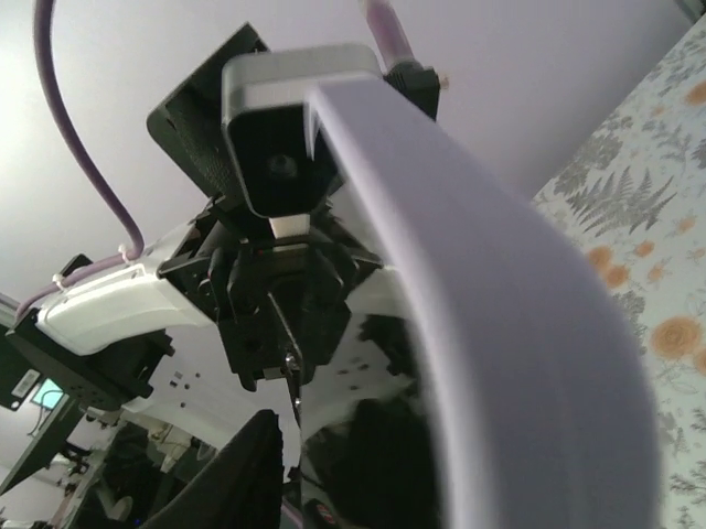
**Question:** camera to the point at [159, 171] distance pls
Options: 36 cm | 72 cm
**Answer:** 72 cm

**Question:** Tell me how far it is between the point at [137, 120] and the point at [264, 159].
Options: 64 cm | 14 cm | 38 cm | 23 cm
**Answer:** 64 cm

**Question:** how far is the point at [159, 171] from the point at [130, 54] in real life
Options: 9 cm | 16 cm
**Answer:** 16 cm

**Question:** Can you measure the point at [579, 213] to the point at [49, 481]?
Options: 422 cm | 1585 cm | 818 cm
**Answer:** 422 cm

**Question:** The point at [49, 481]: less than 740 cm from camera?
Options: No | Yes
**Answer:** Yes

